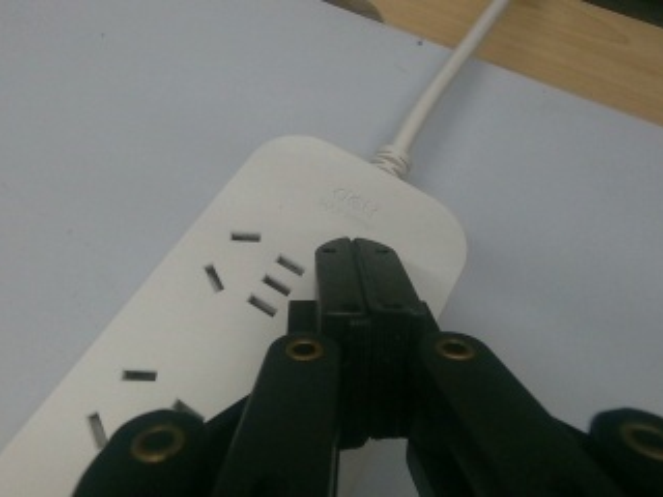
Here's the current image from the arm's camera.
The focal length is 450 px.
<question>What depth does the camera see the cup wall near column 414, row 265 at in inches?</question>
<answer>Not in this picture</answer>
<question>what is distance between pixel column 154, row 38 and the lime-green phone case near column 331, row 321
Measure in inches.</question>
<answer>Not found</answer>
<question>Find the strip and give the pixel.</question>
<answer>column 216, row 311</answer>
